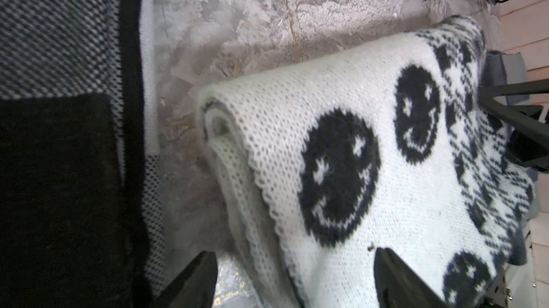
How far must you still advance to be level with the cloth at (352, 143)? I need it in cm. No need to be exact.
3

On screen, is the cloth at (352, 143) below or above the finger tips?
above

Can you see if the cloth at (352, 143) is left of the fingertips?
no

